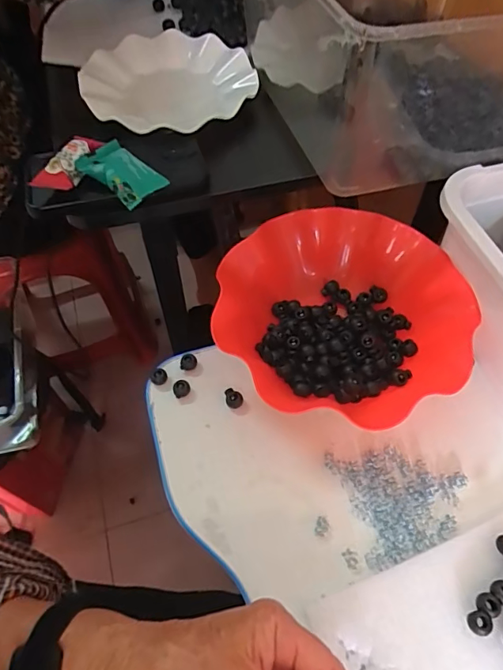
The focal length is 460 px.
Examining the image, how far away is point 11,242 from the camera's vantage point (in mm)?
846

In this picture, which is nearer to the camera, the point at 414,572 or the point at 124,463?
the point at 414,572

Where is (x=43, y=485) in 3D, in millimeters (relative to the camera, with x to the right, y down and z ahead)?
(-427, 310, 947)

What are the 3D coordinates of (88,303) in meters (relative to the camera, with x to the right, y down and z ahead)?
(-0.460, -0.091, 1.300)

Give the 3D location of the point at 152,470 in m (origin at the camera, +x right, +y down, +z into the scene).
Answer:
(-0.223, 0.305, 1.033)

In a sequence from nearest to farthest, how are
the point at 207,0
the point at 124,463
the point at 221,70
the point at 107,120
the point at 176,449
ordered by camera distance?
1. the point at 176,449
2. the point at 107,120
3. the point at 221,70
4. the point at 207,0
5. the point at 124,463

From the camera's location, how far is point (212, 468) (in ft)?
1.30

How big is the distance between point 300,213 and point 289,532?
301 millimetres

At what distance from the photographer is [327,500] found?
0.38 m

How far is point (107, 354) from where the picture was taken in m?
1.13

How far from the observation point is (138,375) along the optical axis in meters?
1.11

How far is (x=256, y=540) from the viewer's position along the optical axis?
36.4 cm

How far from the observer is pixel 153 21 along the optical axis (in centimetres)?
61.9

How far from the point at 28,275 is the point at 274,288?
586mm

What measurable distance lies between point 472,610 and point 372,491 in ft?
0.34

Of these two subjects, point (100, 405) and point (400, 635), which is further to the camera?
point (100, 405)

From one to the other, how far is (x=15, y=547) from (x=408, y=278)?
415 mm

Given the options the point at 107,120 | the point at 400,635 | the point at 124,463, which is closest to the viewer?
the point at 400,635

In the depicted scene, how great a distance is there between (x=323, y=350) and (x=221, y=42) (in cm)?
38.8

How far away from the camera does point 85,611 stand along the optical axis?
286 millimetres

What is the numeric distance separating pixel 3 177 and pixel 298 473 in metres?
0.62

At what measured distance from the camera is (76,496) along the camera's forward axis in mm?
1006

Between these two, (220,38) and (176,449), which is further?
(220,38)
